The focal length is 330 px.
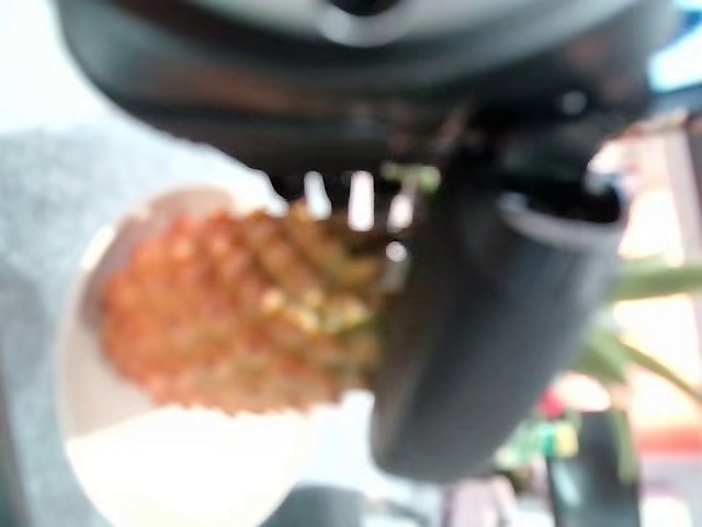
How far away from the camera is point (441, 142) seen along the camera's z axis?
0.06 metres

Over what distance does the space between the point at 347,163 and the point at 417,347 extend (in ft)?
0.14

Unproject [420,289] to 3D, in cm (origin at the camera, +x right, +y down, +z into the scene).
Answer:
(1.1, 0.3, 6.7)

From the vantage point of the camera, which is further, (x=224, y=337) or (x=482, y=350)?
(x=224, y=337)

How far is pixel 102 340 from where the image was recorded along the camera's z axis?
0.14 metres

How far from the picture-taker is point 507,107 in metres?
0.05

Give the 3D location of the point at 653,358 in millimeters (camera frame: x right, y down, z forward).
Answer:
(124, 35, 143)

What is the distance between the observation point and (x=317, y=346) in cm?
10.1

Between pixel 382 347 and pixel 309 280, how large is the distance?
3.2 cm

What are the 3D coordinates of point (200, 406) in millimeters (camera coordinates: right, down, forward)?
(-71, 56, 143)

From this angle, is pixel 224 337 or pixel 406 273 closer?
pixel 406 273

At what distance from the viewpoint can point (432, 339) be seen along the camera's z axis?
0.207 feet

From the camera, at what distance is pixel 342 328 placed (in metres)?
0.10

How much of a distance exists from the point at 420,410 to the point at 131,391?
14.3 cm

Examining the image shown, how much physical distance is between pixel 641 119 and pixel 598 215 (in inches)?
0.59

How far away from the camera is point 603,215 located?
5.6 centimetres

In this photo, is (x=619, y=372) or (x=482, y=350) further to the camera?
(x=619, y=372)

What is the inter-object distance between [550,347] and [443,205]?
30 millimetres

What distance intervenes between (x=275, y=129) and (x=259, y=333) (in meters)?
0.07

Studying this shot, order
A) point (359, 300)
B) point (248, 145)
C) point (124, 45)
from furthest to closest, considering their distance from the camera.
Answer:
point (359, 300) > point (248, 145) > point (124, 45)

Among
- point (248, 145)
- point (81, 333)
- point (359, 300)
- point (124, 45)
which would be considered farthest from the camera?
point (81, 333)

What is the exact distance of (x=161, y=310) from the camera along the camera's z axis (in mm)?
132

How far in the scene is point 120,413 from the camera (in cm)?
14.4
